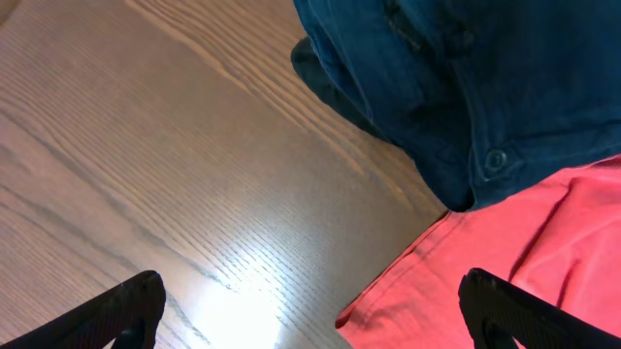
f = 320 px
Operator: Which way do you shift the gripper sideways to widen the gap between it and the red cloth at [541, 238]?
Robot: left
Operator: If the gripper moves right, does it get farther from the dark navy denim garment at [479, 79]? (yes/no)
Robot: no
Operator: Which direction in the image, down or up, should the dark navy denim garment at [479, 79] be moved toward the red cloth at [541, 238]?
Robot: down
